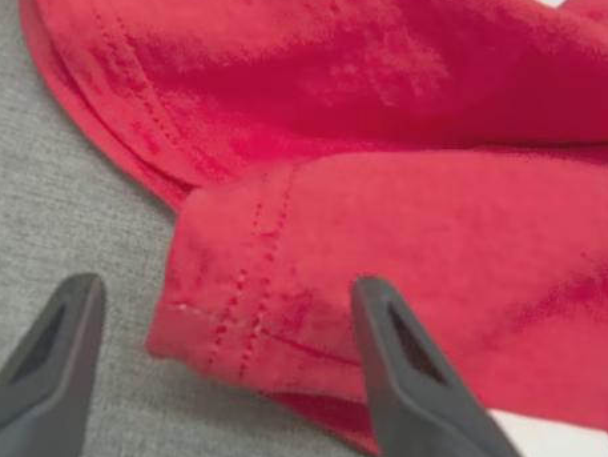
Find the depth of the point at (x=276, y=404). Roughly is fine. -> Around 13 centimeters.
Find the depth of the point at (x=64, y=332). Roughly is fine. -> Around 9 centimeters.
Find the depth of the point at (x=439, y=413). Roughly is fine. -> Around 8 centimeters.
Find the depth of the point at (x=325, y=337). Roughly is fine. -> Around 12 centimeters.
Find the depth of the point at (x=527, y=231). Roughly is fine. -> Around 14 centimeters.
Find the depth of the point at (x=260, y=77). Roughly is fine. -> Around 17 centimeters.
